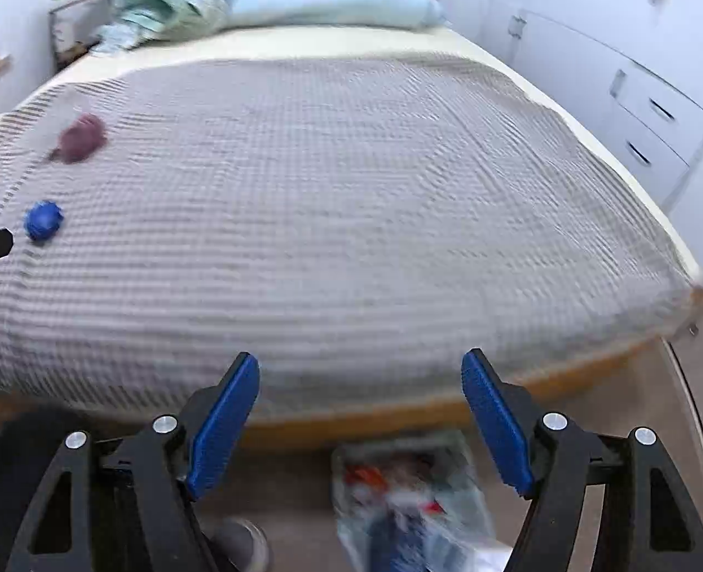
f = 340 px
How far from the camera would you say the floor at column 612, row 425 is? (in inches) Just the number. Answer: 25.1
What's the z-distance of the point at column 514, row 97 from the camera? (in inches) Just the number. Answer: 23.7
Which one is closer to the lens, the point at column 578, row 409 or the point at column 300, row 476, in this image? Answer: point at column 300, row 476
What is the depth value of the point at column 370, row 356? (in inches) Just the number. Answer: 9.6
distance camera the point at column 224, row 43
(in inches) Just the number. Answer: 29.6
